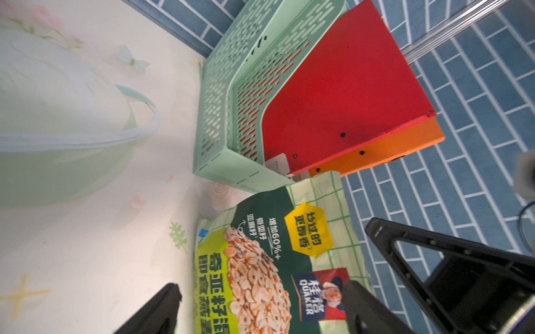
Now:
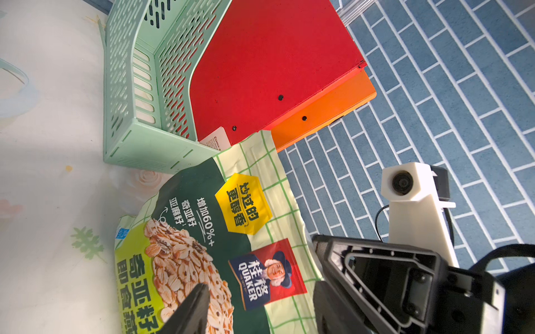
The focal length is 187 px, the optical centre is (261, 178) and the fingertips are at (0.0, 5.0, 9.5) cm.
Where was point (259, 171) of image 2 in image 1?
[325, 205]
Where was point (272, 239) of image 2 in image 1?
[332, 265]
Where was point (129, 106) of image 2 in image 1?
[220, 135]
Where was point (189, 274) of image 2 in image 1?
[256, 278]
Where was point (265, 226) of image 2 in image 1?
[326, 252]
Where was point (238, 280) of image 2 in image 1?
[298, 293]
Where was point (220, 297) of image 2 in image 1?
[280, 304]
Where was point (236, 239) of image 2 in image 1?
[299, 258]
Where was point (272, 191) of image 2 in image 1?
[335, 224]
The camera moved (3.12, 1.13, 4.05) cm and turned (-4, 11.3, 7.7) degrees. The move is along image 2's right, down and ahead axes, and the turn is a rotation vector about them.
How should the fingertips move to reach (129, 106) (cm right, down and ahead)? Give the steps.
Match in image 1: (220, 135)
Lens distortion: small
Corrected for the turn = (220, 135) rotated by (4, -11.3, -7.7) degrees = (171, 127)
Disparity in x = 171 - 129 = 42 px
Pixels from centre = 171 - 261 = -90 px
Depth = (focal length · move right - pixels from centre · move ahead) / disparity = (187 · 3.12 - (-90) · 4.05) / 42 = (583.44 - (-364.5)) / 42 = 947.94 / 42 = 22.6 cm
Right of the camera ≈ -16.0 cm
Down from the camera ≈ -8.1 cm
From the fingertips = (right, down, depth) - fingertips = (-16.0, -8.1, 22.6) - (0.0, 5.0, 9.5) = (-16.0, -13.1, 13.1) cm
Is that point where the fingertips would close? no
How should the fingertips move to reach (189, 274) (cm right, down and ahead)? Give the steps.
Match in image 1: (256, 278)
Lens distortion: small
Corrected for the turn = (256, 278) rotated by (4, -11.3, -7.7) degrees = (232, 266)
Disparity in x = 232 - 189 = 43 px
Pixels from centre = 232 - 261 = -29 px
Depth = (focal length · move right - pixels from centre · move ahead) / disparity = (187 · 3.12 - (-29) · 4.05) / 43 = (583.44 - (-117.45)) / 43 = 700.89 / 43 = 16.3 cm
Right of the camera ≈ -6.3 cm
Down from the camera ≈ 7.8 cm
From the fingertips = (right, down, depth) - fingertips = (-6.3, 7.8, 16.3) - (0.0, 5.0, 9.5) = (-6.3, 2.8, 6.8) cm
Is that point where the fingertips would close? no
